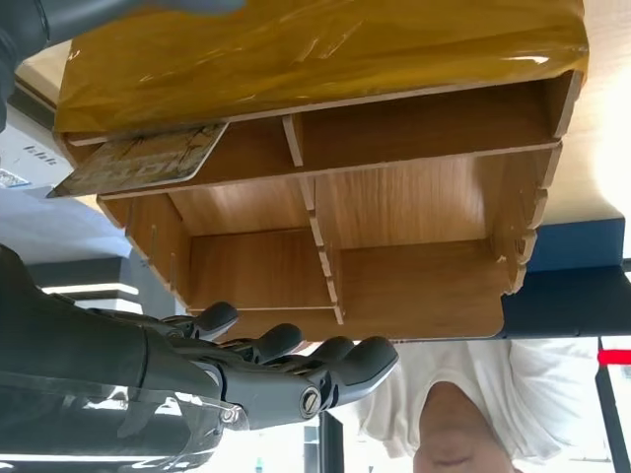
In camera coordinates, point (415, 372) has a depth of 833 mm.
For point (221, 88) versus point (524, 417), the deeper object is point (524, 417).
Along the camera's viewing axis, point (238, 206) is 271 mm out.
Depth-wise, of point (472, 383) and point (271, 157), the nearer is point (271, 157).
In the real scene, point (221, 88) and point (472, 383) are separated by 757 mm, point to point.
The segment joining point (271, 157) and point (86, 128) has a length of 81 mm.
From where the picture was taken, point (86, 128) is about 176 mm away.
